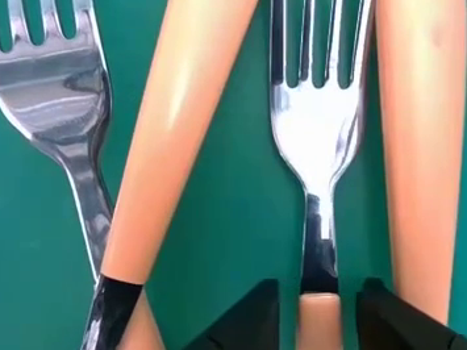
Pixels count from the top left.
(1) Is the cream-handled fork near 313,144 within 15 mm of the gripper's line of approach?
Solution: nope
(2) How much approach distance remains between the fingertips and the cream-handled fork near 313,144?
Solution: 6 mm
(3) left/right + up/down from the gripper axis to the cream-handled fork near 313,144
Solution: left by 1 mm, then up by 38 mm
